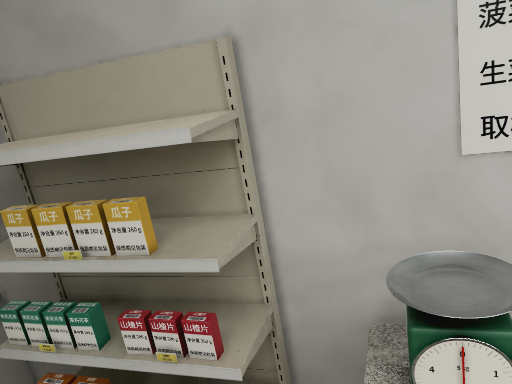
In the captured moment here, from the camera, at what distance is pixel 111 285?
1.76 metres

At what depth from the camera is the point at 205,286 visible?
5.277 feet

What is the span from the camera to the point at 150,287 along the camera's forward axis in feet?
5.56

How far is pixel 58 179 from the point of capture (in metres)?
1.66

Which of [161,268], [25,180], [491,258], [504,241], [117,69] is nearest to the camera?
[491,258]

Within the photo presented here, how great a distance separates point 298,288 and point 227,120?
2.261 feet

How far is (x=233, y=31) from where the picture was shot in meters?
1.32

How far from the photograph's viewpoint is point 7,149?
132.8 cm

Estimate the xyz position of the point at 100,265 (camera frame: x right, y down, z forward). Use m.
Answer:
(-0.470, 0.222, 1.257)

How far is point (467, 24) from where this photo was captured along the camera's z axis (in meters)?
1.12

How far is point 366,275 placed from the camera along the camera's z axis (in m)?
1.45

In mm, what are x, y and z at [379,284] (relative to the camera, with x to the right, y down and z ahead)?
(428, 321, 1441)

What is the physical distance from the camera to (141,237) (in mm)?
1217

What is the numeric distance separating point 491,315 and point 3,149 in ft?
4.74

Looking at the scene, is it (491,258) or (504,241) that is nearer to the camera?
(491,258)

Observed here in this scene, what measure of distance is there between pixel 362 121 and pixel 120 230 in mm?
804

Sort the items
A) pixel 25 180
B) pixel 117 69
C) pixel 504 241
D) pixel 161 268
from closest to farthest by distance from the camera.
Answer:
pixel 161 268 → pixel 504 241 → pixel 117 69 → pixel 25 180

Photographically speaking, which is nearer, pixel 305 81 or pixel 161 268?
pixel 161 268

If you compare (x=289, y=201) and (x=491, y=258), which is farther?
(x=289, y=201)

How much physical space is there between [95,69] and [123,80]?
4.51 inches

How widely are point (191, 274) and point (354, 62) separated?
965mm

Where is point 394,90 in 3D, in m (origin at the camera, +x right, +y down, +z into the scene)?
(0.409, -0.300, 1.229)

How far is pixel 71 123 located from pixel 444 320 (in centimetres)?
138.7
